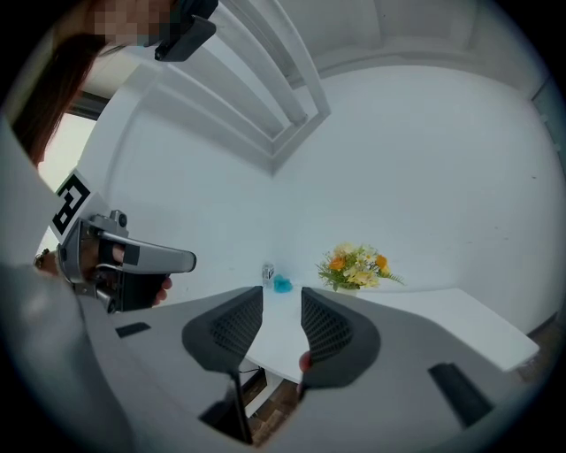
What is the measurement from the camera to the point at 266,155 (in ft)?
3.31

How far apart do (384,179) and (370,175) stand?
8.3cm

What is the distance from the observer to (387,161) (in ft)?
2.03

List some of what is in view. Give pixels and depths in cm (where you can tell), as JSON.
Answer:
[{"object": "clear water bottle", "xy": [268, 272]}, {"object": "long white tabletop", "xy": [424, 305]}, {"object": "flowers", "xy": [358, 265], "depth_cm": 28.5}]

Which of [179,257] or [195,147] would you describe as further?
[195,147]

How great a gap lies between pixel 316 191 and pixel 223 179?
0.56 metres

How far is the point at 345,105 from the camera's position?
0.75 m

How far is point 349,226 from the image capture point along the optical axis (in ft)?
2.35

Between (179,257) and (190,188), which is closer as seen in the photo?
(179,257)

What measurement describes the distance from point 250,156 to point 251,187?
0.23m

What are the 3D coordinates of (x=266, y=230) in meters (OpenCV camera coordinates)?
(-0.118, 0.048, 0.925)

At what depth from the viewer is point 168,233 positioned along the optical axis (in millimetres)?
410

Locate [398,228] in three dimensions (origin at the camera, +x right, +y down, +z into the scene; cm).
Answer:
(60.7, 2.7, 58.0)

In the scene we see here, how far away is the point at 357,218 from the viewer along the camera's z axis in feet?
2.29

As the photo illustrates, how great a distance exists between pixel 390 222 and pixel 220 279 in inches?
36.12

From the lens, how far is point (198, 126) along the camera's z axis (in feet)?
1.70

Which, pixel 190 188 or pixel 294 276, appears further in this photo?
pixel 294 276

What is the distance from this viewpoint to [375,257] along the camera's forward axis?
26.8cm
